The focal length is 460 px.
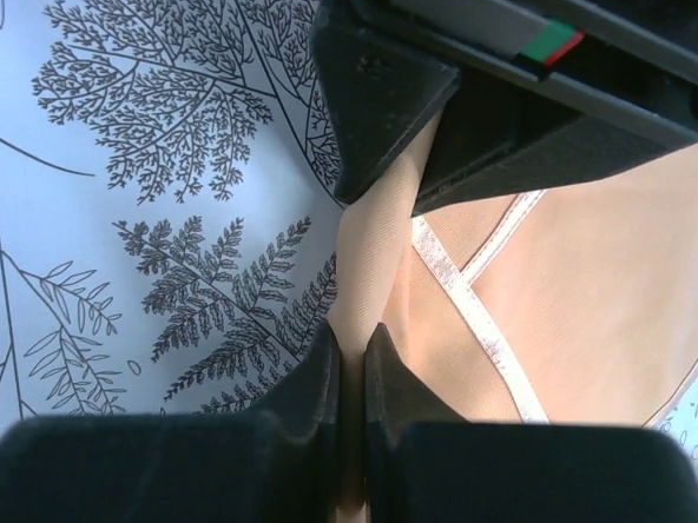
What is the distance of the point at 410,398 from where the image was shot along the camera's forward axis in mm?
85

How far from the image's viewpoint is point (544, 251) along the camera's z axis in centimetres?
18.2

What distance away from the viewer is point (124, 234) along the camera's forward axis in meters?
0.13

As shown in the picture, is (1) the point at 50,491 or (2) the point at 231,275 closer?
(1) the point at 50,491

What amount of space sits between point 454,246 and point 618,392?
0.12 metres

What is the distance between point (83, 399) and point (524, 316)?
0.510 ft

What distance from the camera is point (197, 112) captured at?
13.0cm

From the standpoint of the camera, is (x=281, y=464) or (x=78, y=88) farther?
(x=78, y=88)

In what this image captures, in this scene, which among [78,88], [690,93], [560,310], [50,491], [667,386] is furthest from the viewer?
[667,386]

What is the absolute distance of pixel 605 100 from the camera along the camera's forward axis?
0.07 metres

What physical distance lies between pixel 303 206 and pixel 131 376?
0.232 feet

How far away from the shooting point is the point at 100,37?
0.12m

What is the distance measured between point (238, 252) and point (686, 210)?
20.2 centimetres

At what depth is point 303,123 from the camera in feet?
0.46

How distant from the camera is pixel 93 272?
126mm

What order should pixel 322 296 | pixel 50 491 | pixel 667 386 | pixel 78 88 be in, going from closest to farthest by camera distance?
pixel 50 491 → pixel 78 88 → pixel 322 296 → pixel 667 386

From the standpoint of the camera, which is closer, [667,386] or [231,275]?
[231,275]

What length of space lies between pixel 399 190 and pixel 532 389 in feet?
0.39

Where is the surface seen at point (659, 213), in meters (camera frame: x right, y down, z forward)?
(0.139, -0.021, 0.203)

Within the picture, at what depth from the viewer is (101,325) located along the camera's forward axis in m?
0.13

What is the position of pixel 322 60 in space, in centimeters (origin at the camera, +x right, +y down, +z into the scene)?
(-0.4, -3.2, 7.5)

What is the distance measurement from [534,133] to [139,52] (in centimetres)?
10.2

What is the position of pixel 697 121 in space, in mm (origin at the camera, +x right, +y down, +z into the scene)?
(54, -22, 70)
